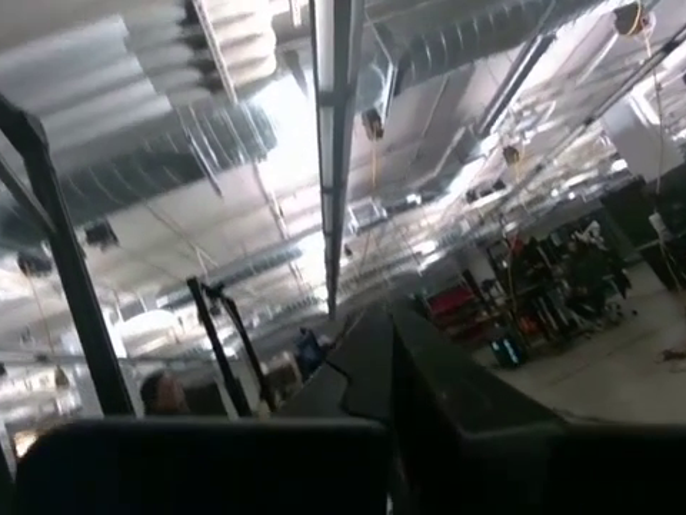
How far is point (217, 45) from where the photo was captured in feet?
7.109

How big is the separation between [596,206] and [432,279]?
2028mm

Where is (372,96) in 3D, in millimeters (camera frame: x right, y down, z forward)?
(180, -986, 2839)

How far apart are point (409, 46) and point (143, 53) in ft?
4.712

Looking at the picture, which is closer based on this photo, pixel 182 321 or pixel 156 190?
pixel 156 190

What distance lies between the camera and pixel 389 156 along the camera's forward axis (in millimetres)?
4508

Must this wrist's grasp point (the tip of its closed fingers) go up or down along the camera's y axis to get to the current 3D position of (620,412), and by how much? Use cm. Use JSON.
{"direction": "down", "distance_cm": 113.2}

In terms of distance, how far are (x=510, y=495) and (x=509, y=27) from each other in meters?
3.343

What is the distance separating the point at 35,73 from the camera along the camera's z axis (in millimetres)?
1991

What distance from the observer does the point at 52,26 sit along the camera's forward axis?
1855mm

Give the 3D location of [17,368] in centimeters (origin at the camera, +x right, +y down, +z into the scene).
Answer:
(-287.1, 97.8, 408.5)

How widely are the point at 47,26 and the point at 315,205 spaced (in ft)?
8.903

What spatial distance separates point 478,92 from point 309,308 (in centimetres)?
286.3

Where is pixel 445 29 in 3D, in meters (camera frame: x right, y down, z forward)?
(0.596, -1.328, 2.684)

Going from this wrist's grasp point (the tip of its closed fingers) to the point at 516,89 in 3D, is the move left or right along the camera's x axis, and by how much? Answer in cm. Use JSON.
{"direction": "right", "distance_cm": 152.9}

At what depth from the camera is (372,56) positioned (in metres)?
2.605

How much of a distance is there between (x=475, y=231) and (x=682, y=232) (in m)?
2.125

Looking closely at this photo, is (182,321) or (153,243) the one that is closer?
(153,243)

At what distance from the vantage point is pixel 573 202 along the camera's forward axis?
5345 millimetres

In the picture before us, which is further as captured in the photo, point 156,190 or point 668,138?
point 668,138

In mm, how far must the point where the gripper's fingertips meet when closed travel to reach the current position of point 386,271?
5387

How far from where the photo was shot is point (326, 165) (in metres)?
3.105

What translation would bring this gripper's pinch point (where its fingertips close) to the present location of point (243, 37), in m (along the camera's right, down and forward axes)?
(-0.486, -1.067, 2.099)

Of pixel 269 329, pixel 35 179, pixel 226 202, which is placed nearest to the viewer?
pixel 35 179

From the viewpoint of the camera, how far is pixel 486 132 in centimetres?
467.2

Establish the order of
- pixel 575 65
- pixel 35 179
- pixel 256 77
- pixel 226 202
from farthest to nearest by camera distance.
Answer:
pixel 575 65 → pixel 226 202 → pixel 256 77 → pixel 35 179

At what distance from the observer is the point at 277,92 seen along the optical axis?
8.674 feet
